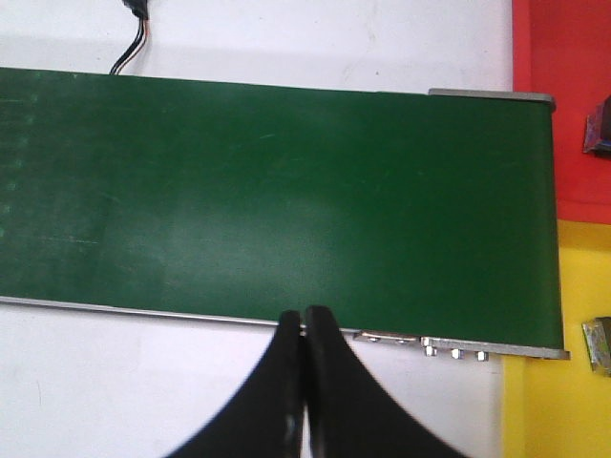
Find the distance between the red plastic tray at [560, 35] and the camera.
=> Approx. 38.4 centimetres
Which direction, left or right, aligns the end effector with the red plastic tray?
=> Right
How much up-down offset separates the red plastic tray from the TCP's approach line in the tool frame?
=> Up by 7.4 centimetres
